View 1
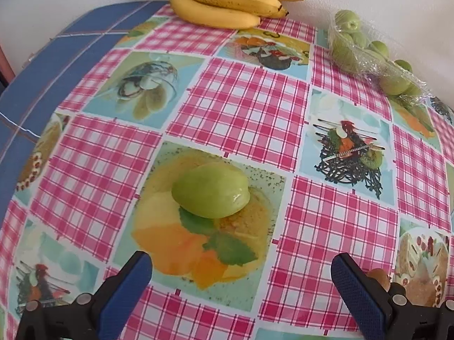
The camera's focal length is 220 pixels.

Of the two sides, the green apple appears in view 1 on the right.
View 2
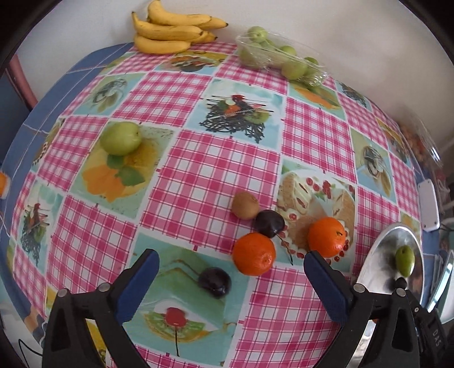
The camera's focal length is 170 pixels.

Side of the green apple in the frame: left.
